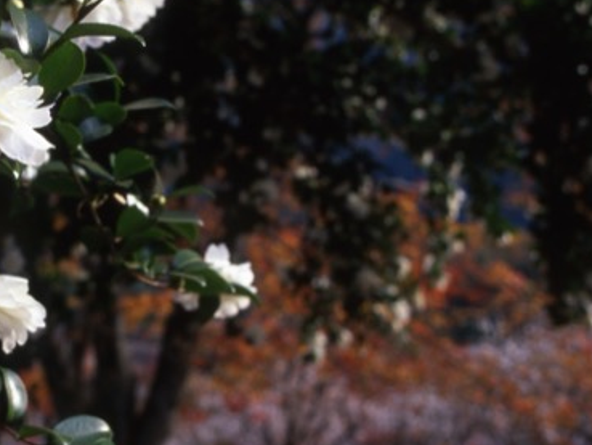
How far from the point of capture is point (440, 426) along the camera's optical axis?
29.7 feet

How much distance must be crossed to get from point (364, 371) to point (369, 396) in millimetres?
777

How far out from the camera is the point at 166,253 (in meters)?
1.03

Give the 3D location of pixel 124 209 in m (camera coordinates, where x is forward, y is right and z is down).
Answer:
(0.92, -0.19, -0.01)

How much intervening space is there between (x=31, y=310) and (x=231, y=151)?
5.06 feet

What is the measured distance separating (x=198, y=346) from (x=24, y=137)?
4370mm

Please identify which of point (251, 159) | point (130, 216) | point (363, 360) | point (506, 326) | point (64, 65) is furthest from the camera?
point (506, 326)

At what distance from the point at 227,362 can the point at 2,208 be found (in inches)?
178

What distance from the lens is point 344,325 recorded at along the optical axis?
9.31ft

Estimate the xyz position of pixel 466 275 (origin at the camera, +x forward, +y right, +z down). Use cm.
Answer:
(817, 163, 51)

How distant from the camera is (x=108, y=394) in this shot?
463cm

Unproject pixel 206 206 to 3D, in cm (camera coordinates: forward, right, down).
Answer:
(426, -46, -8)

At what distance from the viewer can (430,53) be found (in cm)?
280

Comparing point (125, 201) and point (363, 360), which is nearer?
point (125, 201)

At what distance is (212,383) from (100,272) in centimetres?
510

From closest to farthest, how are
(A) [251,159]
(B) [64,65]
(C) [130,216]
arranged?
(B) [64,65], (C) [130,216], (A) [251,159]

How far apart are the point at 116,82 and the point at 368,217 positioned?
5.93 ft

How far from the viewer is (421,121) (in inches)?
105

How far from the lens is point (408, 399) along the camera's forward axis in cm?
870

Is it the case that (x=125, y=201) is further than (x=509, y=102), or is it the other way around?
(x=509, y=102)

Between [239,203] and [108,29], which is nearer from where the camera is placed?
[108,29]

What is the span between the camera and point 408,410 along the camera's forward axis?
887 centimetres

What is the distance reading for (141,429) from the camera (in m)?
4.68
